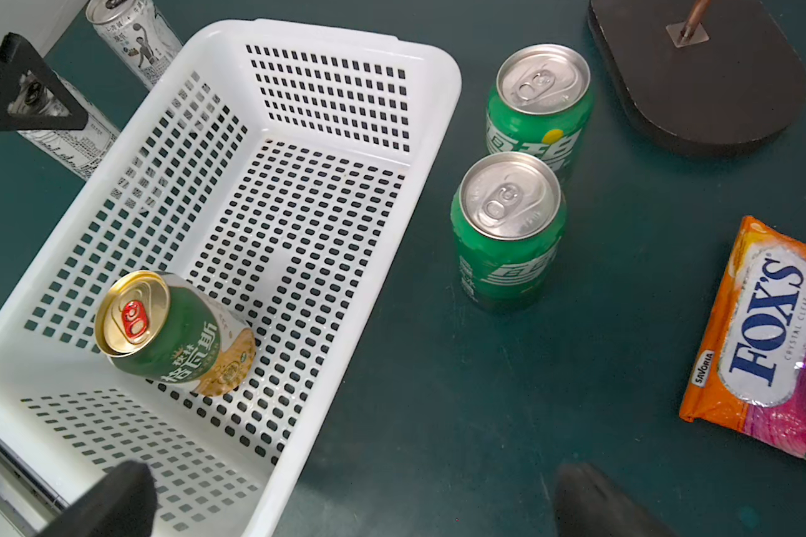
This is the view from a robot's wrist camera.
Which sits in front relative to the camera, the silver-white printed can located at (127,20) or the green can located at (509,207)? green can
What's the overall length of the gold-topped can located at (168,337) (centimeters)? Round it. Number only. 12
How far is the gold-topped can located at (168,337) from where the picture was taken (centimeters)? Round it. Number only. 27
